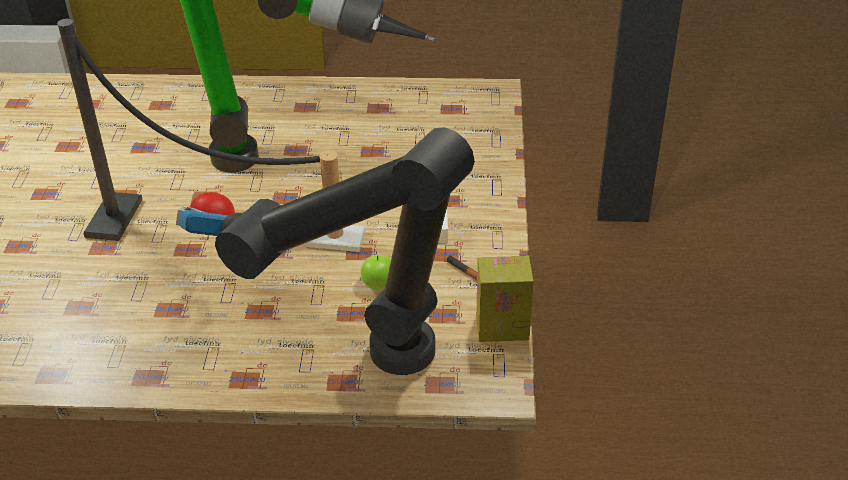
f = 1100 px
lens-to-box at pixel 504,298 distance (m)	1.70
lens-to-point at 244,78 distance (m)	2.37
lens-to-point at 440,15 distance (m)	4.38
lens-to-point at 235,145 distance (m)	2.08
